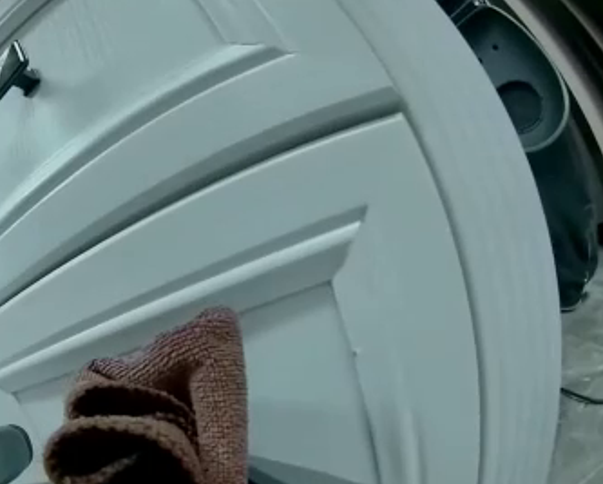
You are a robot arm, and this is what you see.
Prompt: In three-dimensional space, how far apart are the point at (348, 149) and the point at (430, 245)?
Response: That's roughly 1.8 inches.

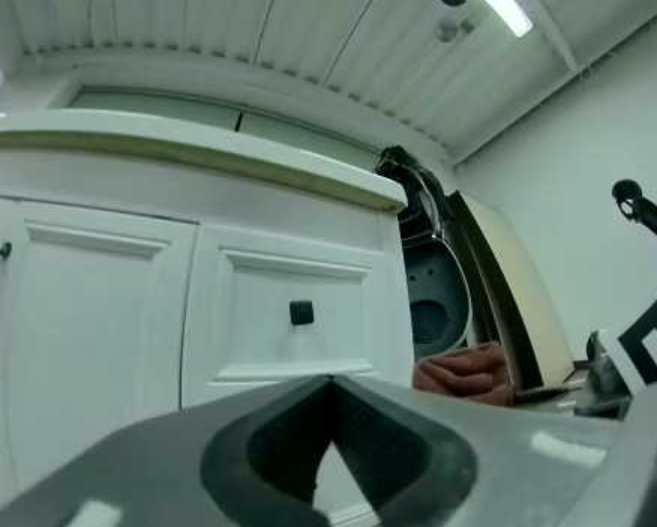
Prompt: In three-dimensional space, how far apart are the point at (389, 237) and the point at (279, 111)?
Response: That's roughly 88.4 inches.

